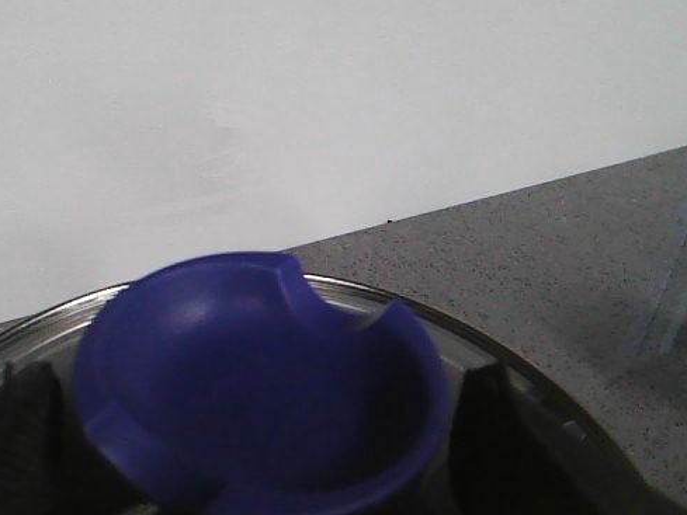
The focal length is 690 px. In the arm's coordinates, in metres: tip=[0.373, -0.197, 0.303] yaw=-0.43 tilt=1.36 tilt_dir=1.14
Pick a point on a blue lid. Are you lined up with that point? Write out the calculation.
Blue lid: at (252, 403)
Going straight down, the gripper lands at: (261, 414)
Offset right in the image ≈ -0.001 m
Offset up in the image ≈ 0.003 m
Image right, in the arm's axes = (cos(yaw), sin(yaw)) = (cos(-0.43), sin(-0.43)) = (0.909, -0.417)
Image up, in the arm's axes = (-sin(yaw), cos(yaw)) = (0.417, 0.909)
Move = offset right × image right + offset up × image up = -0.001 × (0.909, -0.417) + 0.003 × (0.417, 0.909) = (0.000, 0.003) m
New position = tip + move = (0.373, -0.197) + (0.000, 0.003) = (0.373, -0.194) m
Length of the move = √(0.000² + 0.003²) = 0.003 m
Lined up (within 0.02 m)? 0.003 < 0.02, so yes
